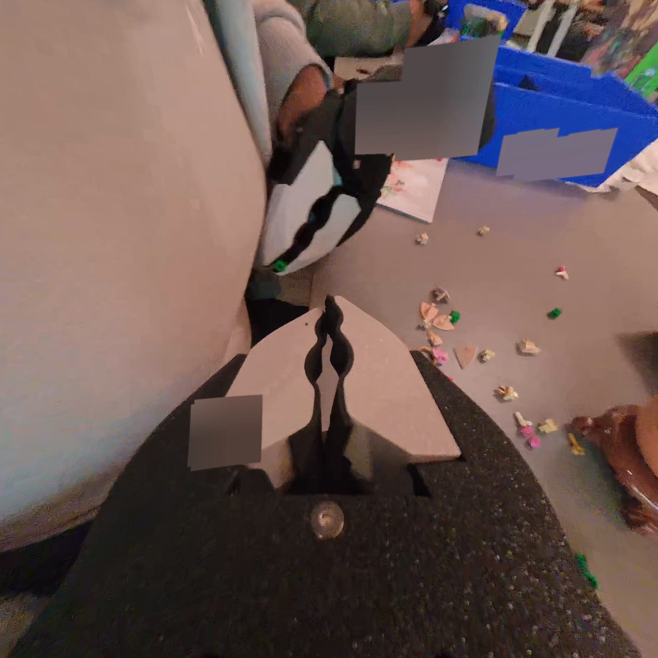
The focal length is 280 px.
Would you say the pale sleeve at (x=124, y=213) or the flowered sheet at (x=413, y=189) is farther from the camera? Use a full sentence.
Between the flowered sheet at (x=413, y=189) and the pale sleeve at (x=124, y=213), the one that lies farther from the camera is the flowered sheet.

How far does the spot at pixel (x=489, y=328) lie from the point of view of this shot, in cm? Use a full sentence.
Measured from the camera, the spot at pixel (x=489, y=328) is 25.8 cm away.

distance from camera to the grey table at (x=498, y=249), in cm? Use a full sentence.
Relative to the camera, the grey table at (x=498, y=249) sits at a depth of 33.0 cm.

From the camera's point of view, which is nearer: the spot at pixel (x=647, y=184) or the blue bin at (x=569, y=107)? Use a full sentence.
Between the spot at pixel (x=647, y=184) and the blue bin at (x=569, y=107), the one more in the foreground is the blue bin at (x=569, y=107).

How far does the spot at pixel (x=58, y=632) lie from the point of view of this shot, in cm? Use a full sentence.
Relative to the camera, the spot at pixel (x=58, y=632) sits at a depth of 4.0 cm.

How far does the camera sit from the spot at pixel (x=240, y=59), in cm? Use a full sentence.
The distance between the lens and the spot at pixel (x=240, y=59) is 15.0 cm.

